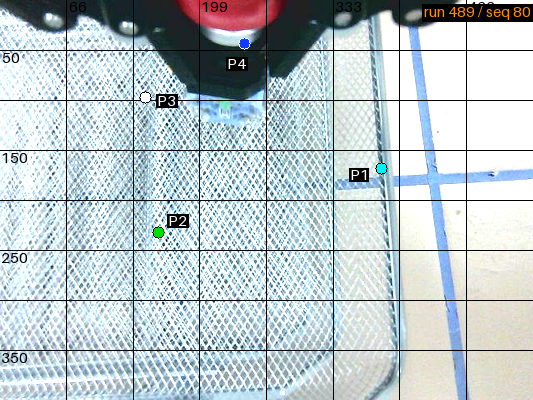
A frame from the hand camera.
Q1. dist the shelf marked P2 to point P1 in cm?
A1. around 17.8 centimetres

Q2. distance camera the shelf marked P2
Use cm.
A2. around 30.3 centimetres

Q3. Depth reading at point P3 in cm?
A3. around 31.5 centimetres

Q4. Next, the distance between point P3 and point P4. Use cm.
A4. around 20.5 centimetres

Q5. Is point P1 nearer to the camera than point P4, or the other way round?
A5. point P4

